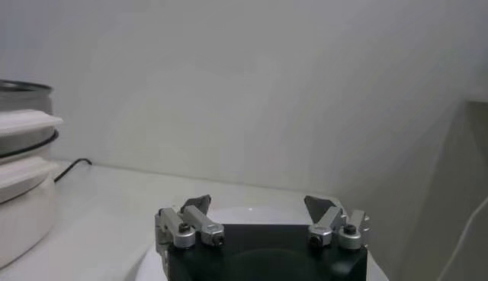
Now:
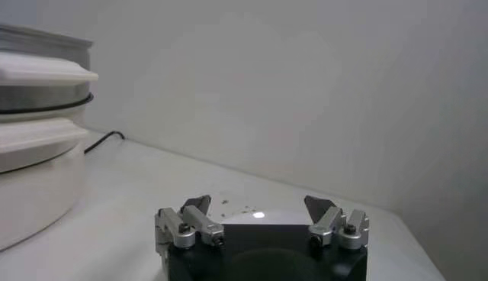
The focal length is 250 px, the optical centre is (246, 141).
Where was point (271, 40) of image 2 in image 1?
[212, 62]
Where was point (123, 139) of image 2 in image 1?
[91, 164]
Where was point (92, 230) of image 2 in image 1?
[70, 247]
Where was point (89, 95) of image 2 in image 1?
[55, 132]
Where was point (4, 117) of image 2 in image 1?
out of view
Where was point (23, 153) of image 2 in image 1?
[2, 190]
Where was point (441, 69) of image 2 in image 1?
[350, 74]
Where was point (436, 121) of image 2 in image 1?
[354, 115]
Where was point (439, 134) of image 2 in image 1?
[358, 126]
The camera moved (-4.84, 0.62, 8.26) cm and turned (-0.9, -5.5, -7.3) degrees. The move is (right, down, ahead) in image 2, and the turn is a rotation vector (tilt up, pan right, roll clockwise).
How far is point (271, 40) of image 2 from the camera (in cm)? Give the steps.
In image 1: (212, 62)
Lens distortion: small
With the camera's turn undone = (212, 62) rotated by (0.9, 5.5, 7.3) degrees = (247, 56)
Shift in x = 247 - 271 = -24 px
Pixels from centre = 247 - 246 = 1 px
Depth = (focal length * move right - pixels from centre * move ahead) / shift = (250 * (-4.84) - 1 * 8.26) / (-24) = (-1210 - 8.26) / (-24) = -1218.26 / (-24) = 50.8 cm
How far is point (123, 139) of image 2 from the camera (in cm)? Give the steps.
In image 1: (91, 164)
Lens distortion: small
With the camera's turn undone = (91, 164) rotated by (0.9, 5.5, 7.3) degrees = (121, 142)
Shift in y = 142 - 139 = 3 px, too small to triangulate
Estimated depth: about 62.9 cm
